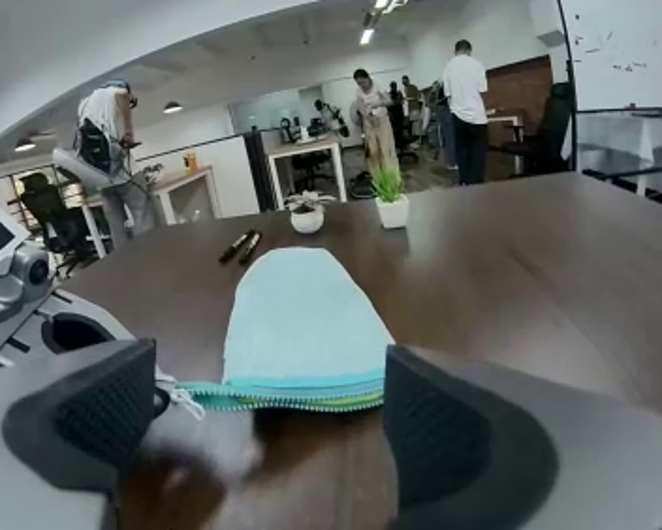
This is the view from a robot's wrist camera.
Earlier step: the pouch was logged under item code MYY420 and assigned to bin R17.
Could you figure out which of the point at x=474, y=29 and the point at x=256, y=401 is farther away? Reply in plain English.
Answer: From the camera's viewpoint, the farther of the point at x=474, y=29 and the point at x=256, y=401 is the point at x=474, y=29.
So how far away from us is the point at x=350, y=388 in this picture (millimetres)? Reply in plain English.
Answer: The estimated depth of the point at x=350, y=388 from the camera is 211 millimetres.
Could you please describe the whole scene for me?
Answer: A light blue zippered pouch lies on a dark brown table between the two jaws of a gripper. Behind it are two dark pens or markers and two small plants in white pots. In the background, several people are standing in an office-like room with desks, chairs and a whiteboard.
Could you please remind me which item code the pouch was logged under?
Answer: The pouch was logged under item code MYY420.
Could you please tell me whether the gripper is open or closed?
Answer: It is open.
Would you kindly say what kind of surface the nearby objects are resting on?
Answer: They are resting on a dark brown tabletop.
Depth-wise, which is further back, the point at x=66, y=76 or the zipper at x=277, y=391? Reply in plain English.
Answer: Looking at the point at x=66, y=76 and the zipper at x=277, y=391, the one further back is the point at x=66, y=76.
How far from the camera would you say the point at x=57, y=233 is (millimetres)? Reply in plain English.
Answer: From the lens, the point at x=57, y=233 is about 1957 millimetres away.
